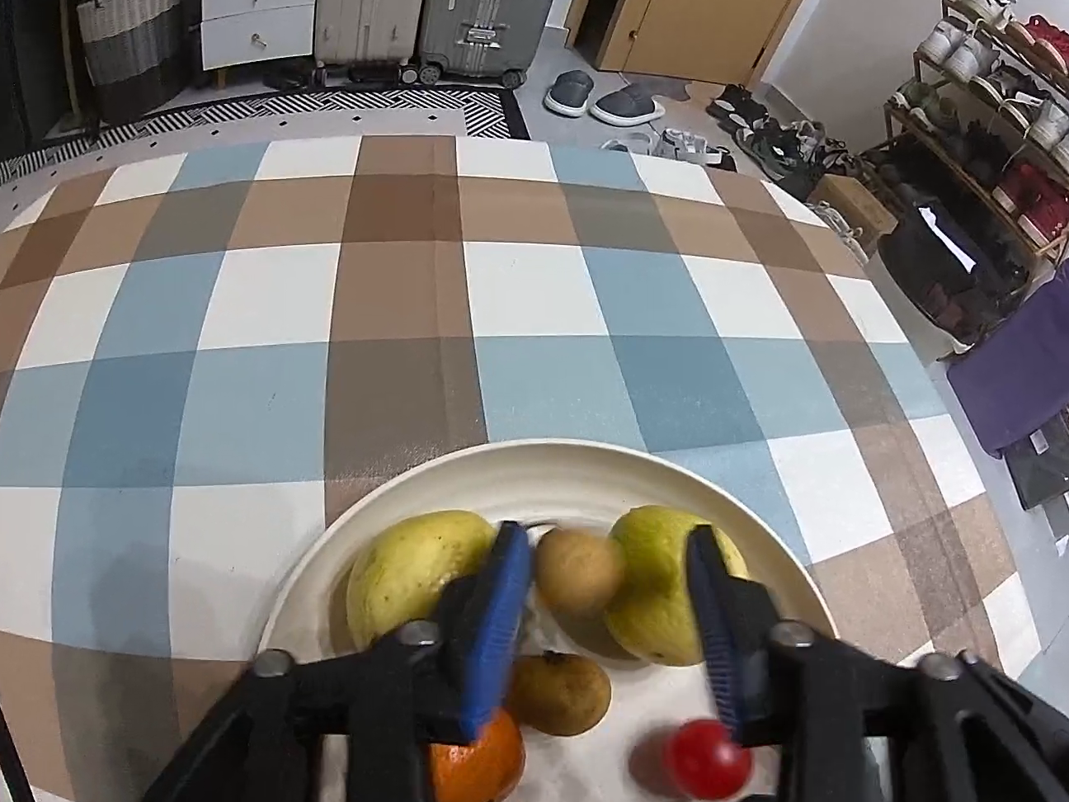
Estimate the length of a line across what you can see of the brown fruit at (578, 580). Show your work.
Physical span ≈ 2.5 cm
Edges: (576, 613), (582, 530)
Span in pixels = sqrt((582 - 576)^2 + (613 - 530)^2) = 83 px
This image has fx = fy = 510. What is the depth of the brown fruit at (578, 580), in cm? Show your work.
Distance from the camera = focal length * physical span / span in pixels = 510 * 2.5 / 83 = 15.4 cm
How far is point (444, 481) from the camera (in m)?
0.178
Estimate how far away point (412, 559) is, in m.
0.132
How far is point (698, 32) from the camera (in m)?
1.919
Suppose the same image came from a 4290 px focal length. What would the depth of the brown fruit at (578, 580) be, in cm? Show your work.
Distance from the camera = focal length * physical span / span in pixels = 4290 * 2.5 / 83 = 129.2 cm
